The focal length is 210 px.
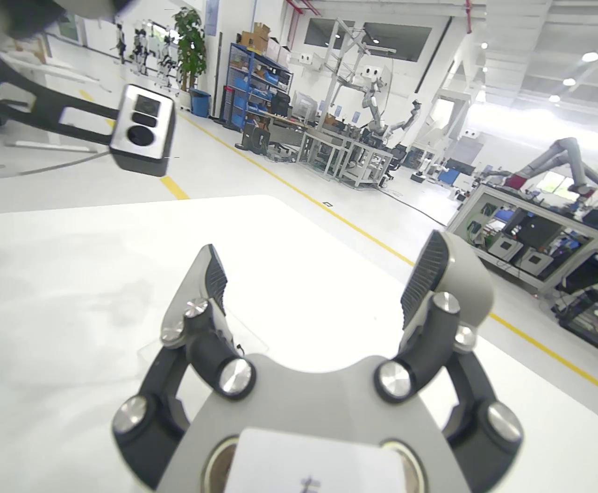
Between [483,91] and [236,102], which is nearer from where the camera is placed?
[236,102]

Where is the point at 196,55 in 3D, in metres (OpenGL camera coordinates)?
(-2.467, 3.597, -4.284)

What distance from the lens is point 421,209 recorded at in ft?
14.545

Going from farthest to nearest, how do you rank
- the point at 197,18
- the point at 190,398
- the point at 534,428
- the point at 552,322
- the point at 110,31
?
the point at 110,31 → the point at 197,18 → the point at 552,322 → the point at 534,428 → the point at 190,398

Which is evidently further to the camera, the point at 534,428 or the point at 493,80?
the point at 493,80

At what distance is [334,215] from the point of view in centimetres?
261.8

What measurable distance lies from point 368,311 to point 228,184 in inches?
92.20

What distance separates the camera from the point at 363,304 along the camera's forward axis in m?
0.428

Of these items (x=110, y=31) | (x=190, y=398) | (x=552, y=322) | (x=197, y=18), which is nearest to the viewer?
(x=190, y=398)

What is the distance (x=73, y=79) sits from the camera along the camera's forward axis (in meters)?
1.671

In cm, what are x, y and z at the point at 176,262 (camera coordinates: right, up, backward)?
(-24.6, -5.5, -36.3)

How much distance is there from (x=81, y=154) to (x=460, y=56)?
7260mm

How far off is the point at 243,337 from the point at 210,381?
26.2 cm

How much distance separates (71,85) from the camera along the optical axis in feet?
10.183

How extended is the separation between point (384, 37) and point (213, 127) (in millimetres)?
4952

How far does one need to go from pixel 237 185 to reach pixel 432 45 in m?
5.894

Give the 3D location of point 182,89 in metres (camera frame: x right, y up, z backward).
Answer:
(-3.006, 3.149, -4.655)

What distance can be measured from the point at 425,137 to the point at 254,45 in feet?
14.858

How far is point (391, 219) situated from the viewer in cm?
324.1

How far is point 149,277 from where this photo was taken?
0.321 metres

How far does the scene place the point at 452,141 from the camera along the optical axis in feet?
18.112

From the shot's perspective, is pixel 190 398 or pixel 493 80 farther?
pixel 493 80

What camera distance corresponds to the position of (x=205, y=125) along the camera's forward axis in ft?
14.284
